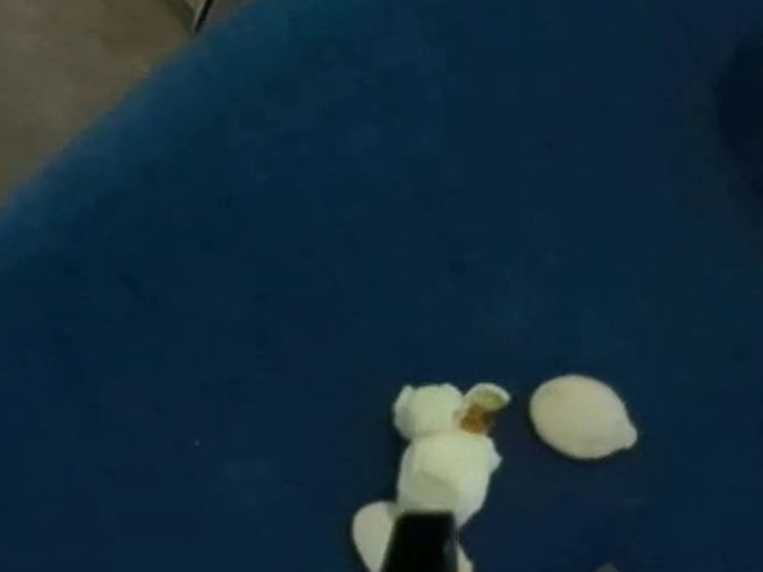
- Give me the width of the loose seed located at (582, 417), please.
- 1.5 cm.
- Depth reading at the loose seed located at (582, 417)?
- 20.5 cm.
